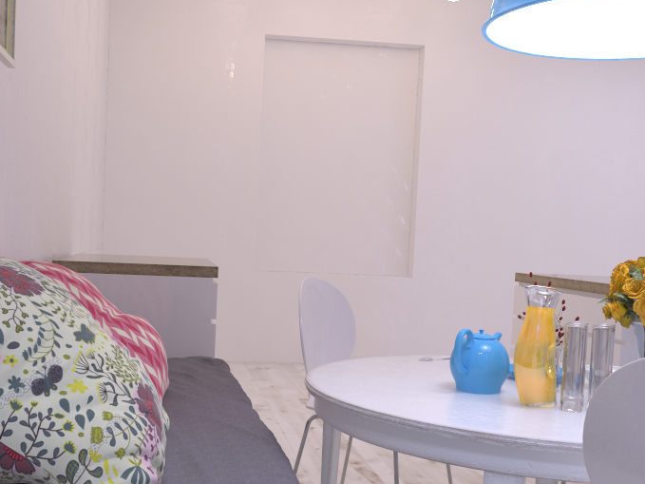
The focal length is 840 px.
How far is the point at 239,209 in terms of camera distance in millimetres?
6367

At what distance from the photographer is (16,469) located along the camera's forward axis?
4.26ft

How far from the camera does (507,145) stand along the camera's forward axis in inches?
265

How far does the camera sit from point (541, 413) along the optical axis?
1803mm

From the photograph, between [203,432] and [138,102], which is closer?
[203,432]

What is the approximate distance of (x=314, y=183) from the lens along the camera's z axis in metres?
6.61

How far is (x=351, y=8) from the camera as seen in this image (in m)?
6.50

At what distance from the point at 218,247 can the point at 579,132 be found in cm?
299

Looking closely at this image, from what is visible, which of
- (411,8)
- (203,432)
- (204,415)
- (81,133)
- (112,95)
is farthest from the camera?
(411,8)

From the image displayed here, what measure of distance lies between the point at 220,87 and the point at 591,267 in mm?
3243

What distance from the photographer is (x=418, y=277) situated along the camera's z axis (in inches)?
261

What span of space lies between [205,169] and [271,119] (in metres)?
0.66

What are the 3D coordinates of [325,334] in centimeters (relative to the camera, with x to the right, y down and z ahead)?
(1, 32, 294)

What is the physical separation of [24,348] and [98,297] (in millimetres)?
812

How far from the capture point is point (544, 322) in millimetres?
1853

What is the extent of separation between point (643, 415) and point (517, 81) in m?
5.72

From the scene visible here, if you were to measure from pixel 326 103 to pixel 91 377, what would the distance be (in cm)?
536

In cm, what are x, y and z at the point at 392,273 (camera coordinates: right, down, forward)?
(55, 25, 673)

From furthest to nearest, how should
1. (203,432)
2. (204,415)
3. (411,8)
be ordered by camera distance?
1. (411,8)
2. (204,415)
3. (203,432)

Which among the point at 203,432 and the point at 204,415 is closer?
the point at 203,432

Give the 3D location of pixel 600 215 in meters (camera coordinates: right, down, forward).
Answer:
(2.20, -0.21, 6.88)

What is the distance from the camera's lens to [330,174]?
6627 millimetres

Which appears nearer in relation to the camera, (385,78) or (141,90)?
(141,90)
